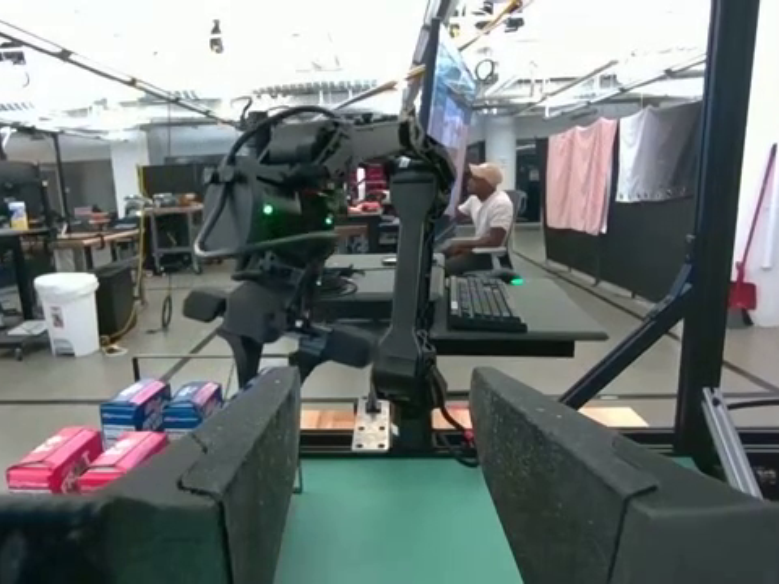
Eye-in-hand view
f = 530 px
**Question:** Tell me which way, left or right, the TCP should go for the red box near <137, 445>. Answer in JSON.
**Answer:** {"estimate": "left"}

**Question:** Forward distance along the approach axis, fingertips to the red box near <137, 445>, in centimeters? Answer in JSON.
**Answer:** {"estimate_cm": 27.2}

